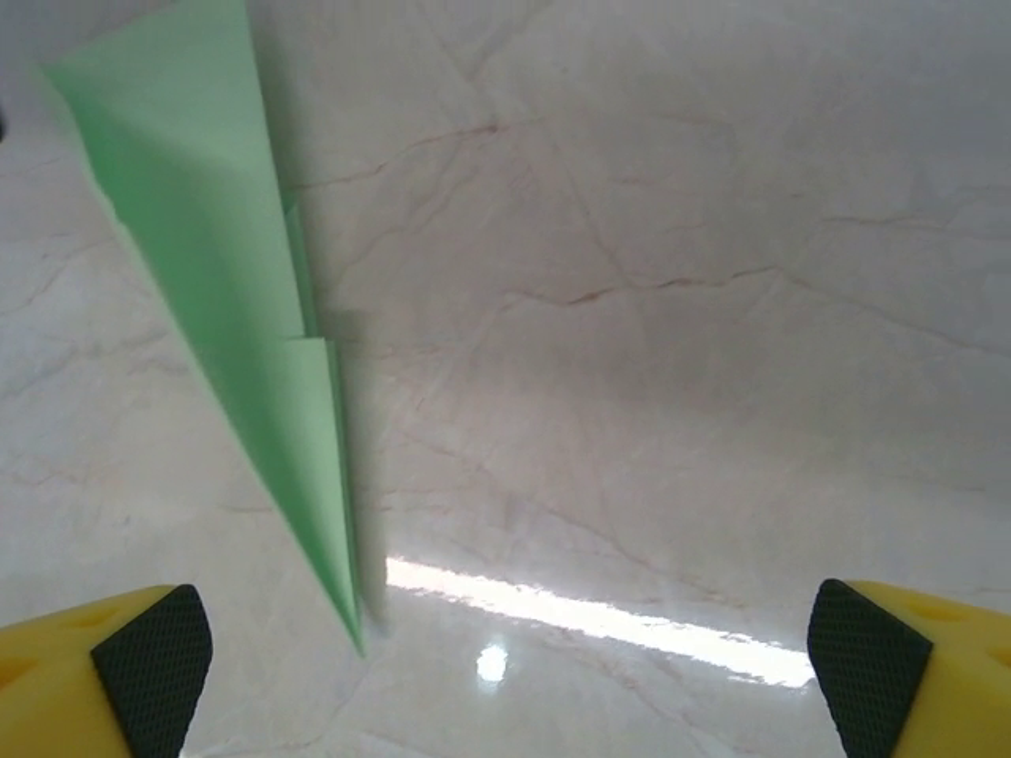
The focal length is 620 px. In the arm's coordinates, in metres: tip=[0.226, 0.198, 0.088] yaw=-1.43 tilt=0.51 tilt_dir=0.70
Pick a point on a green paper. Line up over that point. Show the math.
Green paper: at (163, 93)
Going straight down, the gripper lands at: (591, 500)
Offset right in the image ≈ -0.139 m
Offset up in the image ≈ 0.129 m
Image right, in the arm's axes = (cos(yaw), sin(yaw)) = (cos(-1.43), sin(-1.43)) = (0.140, -0.990)
Image up, in the arm's axes = (-sin(yaw), cos(yaw)) = (0.990, 0.140)
Move = offset right * image right + offset up * image up = -0.139 * (0.140, -0.990) + 0.129 * (0.990, 0.140) = (0.108, 0.156) m
Goal = tip + move = (0.226, 0.198) + (0.108, 0.156) = (0.334, 0.354) m
Length of the move = sqrt(0.108^2 + 0.156^2) = 0.190 m
Lined up before moving (within 0.02 m)? 0.190 >= 0.02, so no
